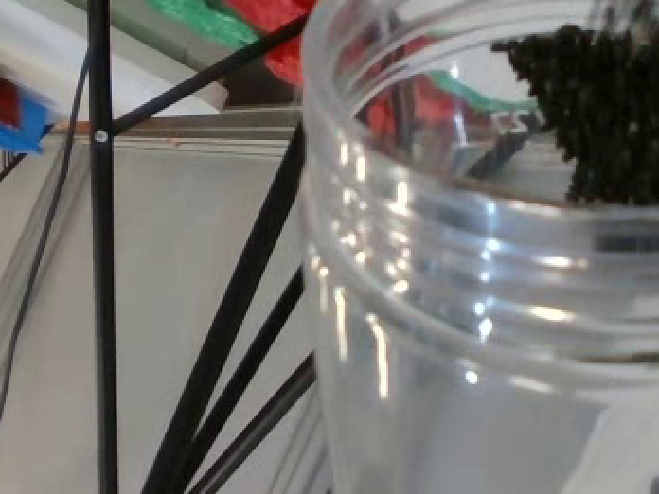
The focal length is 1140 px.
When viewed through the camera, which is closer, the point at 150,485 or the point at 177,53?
the point at 150,485

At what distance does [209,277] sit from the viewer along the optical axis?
1.74 meters

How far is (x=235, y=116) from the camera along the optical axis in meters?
1.66

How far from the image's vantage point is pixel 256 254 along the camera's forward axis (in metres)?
0.84

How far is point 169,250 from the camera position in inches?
76.16

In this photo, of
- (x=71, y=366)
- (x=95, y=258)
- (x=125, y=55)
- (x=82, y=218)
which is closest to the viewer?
(x=95, y=258)

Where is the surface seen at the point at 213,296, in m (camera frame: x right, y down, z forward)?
(-0.174, 0.073, 1.699)

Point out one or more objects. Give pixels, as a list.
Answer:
- clear jar [587, 356]

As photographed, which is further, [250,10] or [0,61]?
[0,61]

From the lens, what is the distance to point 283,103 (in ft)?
4.92

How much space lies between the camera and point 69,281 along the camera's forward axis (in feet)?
8.05

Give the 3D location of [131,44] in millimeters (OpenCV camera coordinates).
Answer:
(-205, -210, 1201)

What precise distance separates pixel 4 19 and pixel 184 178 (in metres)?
0.74

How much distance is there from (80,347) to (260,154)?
2.434 ft

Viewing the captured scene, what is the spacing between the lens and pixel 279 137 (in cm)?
149.4

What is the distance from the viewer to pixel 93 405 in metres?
2.00

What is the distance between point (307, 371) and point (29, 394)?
5.808 feet

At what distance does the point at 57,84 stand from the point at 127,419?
55.1 cm
